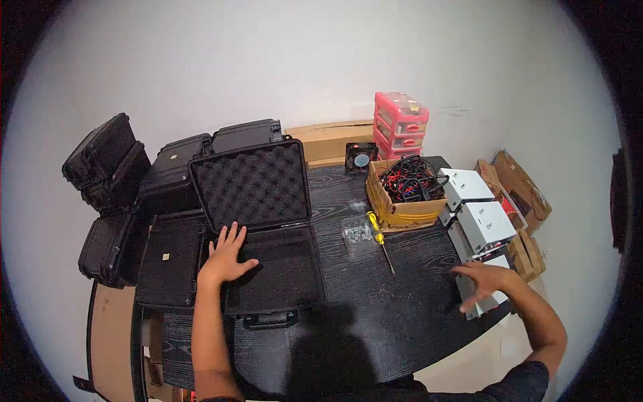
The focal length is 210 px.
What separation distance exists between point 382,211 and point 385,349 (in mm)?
387

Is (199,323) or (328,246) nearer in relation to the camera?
(199,323)

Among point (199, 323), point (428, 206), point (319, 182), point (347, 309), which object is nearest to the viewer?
point (199, 323)

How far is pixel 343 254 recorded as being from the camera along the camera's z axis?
0.57m

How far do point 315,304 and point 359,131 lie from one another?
93.6cm

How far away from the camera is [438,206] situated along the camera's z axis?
529mm

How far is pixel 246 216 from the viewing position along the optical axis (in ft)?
1.69

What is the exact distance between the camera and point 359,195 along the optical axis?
72.4 cm

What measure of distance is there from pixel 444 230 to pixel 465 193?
15.5 centimetres

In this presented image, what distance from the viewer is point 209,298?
344 mm

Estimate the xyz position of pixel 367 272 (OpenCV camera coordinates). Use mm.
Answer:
(148, 197, 528)

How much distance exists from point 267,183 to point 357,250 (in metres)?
0.32

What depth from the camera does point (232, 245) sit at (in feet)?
1.51

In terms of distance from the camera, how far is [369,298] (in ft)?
1.56

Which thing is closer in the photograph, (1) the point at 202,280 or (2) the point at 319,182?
(1) the point at 202,280

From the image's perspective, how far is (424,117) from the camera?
22.35 inches

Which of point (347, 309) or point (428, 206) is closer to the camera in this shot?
point (347, 309)

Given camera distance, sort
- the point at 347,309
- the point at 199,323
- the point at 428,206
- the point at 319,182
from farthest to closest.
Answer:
the point at 319,182, the point at 428,206, the point at 347,309, the point at 199,323

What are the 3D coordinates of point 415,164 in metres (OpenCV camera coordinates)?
(0.339, -0.121, 0.613)

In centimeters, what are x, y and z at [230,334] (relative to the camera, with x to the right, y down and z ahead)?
(-20.7, 33.6, 40.3)

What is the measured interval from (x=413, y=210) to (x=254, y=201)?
0.42m

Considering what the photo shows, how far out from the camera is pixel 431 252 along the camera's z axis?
54.3 centimetres

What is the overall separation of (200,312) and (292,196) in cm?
34.5
